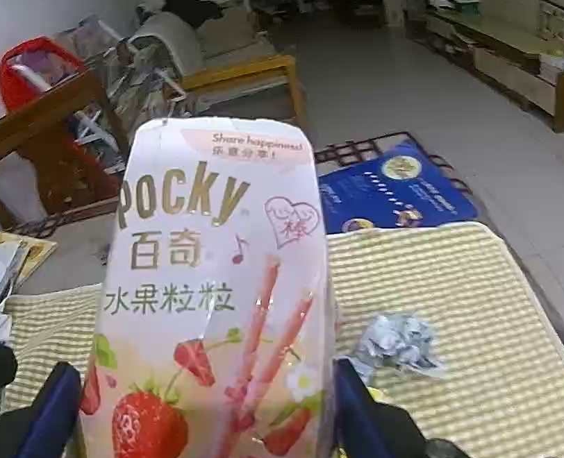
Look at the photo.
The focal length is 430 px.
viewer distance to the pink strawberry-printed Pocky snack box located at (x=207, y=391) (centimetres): 9
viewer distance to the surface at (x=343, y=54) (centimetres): 376
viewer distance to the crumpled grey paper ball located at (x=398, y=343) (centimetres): 34
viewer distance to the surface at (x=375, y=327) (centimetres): 36
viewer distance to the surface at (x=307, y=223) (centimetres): 12
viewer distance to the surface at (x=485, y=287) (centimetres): 42
